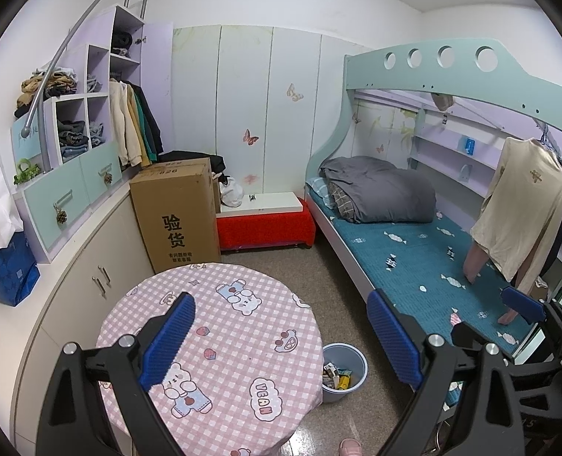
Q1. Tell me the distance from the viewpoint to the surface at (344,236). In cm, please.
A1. It's roughly 138.1 cm from the lens.

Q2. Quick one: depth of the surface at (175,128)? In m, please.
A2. Depth: 1.535 m.

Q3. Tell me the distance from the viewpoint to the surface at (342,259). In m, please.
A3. Around 1.378 m.

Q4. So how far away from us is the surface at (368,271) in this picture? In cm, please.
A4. It's roughly 110.4 cm from the lens.

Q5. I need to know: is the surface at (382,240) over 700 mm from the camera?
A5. yes

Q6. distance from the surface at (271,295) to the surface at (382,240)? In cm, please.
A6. I'd say 101.2 cm.

